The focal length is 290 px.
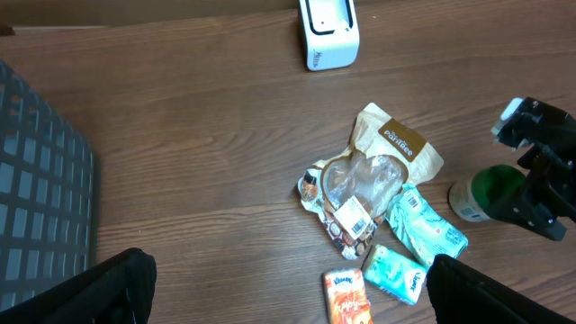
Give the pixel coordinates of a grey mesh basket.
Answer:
[37, 198]

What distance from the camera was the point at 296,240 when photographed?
1.402ft

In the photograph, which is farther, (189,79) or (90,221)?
(189,79)

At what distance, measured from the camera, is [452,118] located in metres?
0.502

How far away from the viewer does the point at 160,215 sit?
433 mm

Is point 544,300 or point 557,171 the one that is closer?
point 557,171

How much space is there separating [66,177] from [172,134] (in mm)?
166

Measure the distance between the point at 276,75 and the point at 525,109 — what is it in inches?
14.15

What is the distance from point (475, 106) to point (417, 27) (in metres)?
0.191

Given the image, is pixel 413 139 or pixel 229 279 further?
pixel 413 139

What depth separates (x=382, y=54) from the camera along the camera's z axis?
54.2cm

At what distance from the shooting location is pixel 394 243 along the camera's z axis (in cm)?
43.0

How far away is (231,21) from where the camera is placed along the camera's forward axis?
557 millimetres

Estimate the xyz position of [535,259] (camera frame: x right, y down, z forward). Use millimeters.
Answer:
(367, 144, 429)

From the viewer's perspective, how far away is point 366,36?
55.5cm

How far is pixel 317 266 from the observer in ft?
1.366

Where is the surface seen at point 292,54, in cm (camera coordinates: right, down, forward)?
(0.6, -19.9, 53.5)

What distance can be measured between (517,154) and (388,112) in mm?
224
